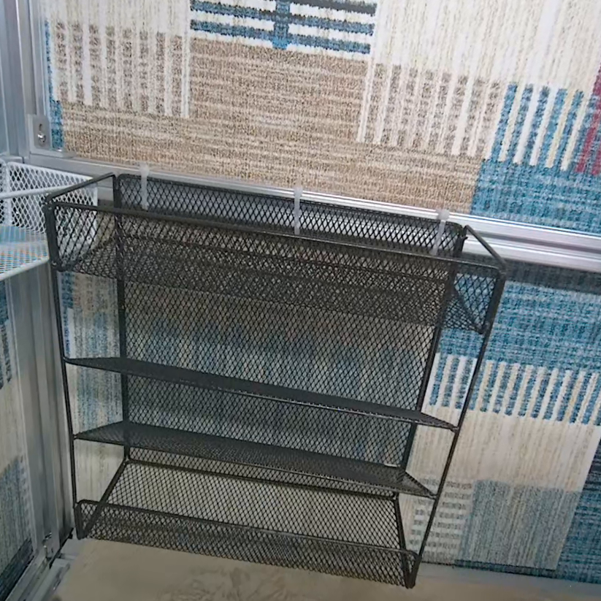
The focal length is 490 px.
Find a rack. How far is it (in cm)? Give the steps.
Position in the image: (253, 334)
Endpoints: (62, 346), (466, 408)
Span in the image = sqrt((466 - 62)**2 + (408 - 346)**2) = 409 px
Actual span ~ 45.9 cm
Depth = focal length * actual span / span in the image = 490 * 45.9 / 409 = 55.0 cm
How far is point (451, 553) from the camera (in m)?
0.632
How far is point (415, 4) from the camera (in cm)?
41.6
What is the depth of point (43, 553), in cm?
60.1
